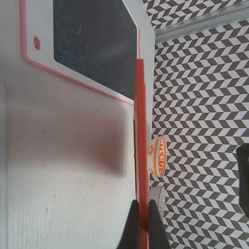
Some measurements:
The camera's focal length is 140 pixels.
> camera-to-surface at x=84, y=18 minus camera-to-surface at x=30, y=75, in inches?
roughly 2.4 in
> The surface at x=62, y=97 — depth, in inches?
roughly 5.8 in
> hey which is further back, the surface at x=23, y=123 or the surface at x=198, y=41
the surface at x=198, y=41
> Is the surface at x=229, y=96 or is the surface at x=109, y=71 the farther one from the camera?
the surface at x=229, y=96
